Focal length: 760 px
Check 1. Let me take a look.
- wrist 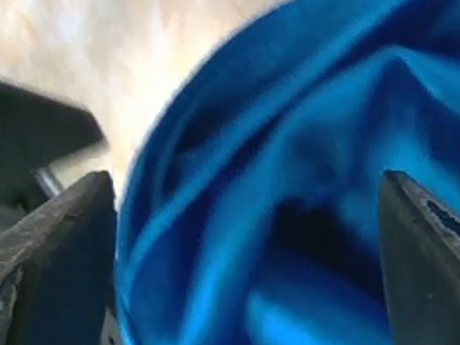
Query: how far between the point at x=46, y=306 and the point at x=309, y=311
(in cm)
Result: About 9.1 centimetres
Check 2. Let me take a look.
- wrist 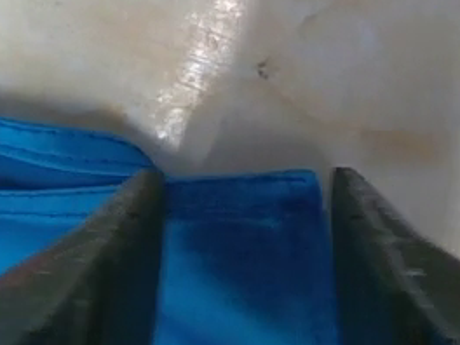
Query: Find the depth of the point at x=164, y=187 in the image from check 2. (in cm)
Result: About 14.7 centimetres
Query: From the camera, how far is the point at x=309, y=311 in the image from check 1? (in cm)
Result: About 18.1 centimetres
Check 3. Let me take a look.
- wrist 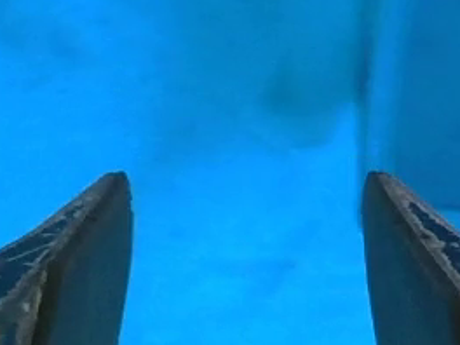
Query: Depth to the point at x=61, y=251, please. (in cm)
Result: About 10.1 centimetres
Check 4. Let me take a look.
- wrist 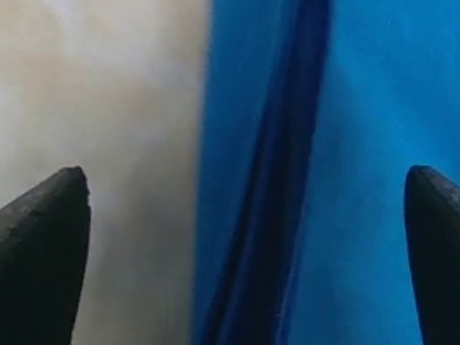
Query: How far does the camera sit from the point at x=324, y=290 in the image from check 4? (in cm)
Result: About 17.6 centimetres
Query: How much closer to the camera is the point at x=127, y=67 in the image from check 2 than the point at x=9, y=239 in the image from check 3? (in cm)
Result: 6.0 centimetres
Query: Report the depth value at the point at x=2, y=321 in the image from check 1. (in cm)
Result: About 8.6 centimetres
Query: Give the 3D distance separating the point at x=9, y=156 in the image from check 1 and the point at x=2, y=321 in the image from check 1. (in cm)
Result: About 14.4 centimetres
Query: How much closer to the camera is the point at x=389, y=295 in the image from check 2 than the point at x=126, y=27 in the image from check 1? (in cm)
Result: 23.3 centimetres
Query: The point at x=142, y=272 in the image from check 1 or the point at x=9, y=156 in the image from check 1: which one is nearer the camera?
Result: The point at x=142, y=272 in the image from check 1
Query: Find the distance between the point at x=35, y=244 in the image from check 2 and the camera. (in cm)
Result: About 17.3 centimetres
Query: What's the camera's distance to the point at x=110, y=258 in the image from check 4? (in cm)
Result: About 16.7 centimetres
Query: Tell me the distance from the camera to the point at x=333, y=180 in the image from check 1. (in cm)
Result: About 19.0 centimetres
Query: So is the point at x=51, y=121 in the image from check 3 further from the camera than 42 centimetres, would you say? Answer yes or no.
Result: No
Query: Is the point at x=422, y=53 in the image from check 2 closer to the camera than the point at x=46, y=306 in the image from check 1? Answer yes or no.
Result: No
